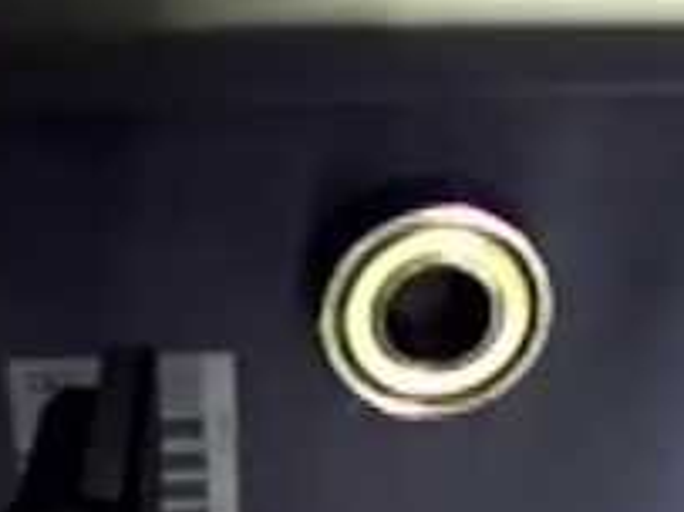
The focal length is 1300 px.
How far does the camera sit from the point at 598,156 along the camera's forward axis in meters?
0.194

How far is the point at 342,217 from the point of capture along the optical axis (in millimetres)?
194

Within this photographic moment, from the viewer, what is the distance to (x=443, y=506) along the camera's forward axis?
218 millimetres

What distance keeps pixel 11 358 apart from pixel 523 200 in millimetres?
83

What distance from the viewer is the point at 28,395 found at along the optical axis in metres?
0.201

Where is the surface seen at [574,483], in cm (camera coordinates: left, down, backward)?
(-4.0, 3.9, -21.8)

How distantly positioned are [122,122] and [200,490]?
6.4 cm

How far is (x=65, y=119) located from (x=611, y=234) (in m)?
0.085

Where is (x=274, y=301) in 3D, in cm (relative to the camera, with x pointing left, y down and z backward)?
(1.0, 0.7, -19.8)

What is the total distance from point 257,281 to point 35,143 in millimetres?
40

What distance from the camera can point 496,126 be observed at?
0.190 metres

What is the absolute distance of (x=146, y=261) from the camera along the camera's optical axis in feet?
0.635

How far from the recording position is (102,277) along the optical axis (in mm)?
194

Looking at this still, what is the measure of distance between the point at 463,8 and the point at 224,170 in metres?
0.043

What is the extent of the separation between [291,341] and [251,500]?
3.1 centimetres

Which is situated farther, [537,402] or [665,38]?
[537,402]

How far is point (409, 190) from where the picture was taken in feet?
0.627

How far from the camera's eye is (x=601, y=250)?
7.90 inches

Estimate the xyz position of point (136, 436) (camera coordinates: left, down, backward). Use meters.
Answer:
(0.023, 0.020, -0.143)
